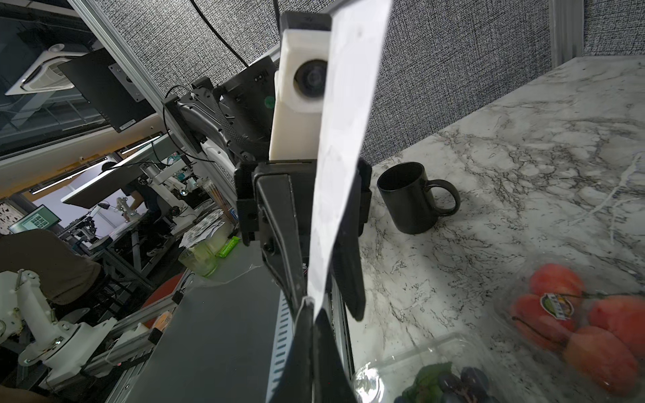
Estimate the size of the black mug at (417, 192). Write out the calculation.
Actual span ≈ 12.2 cm
Edge pixels: (402, 163), (434, 223)
Apparent span = √((434 − 402)² + (223 − 163)²) = 68 px
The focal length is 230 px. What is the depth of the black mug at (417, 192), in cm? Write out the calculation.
Depth = focal length × actual span / apparent span = 230 × 12.2 / 68 = 41.3 cm
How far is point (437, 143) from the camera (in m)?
0.635
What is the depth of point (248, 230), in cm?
17.2
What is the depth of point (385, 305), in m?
0.351
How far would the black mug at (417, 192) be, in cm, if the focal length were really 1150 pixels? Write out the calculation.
Depth = focal length × actual span / apparent span = 1150 × 12.2 / 68 = 206.3 cm
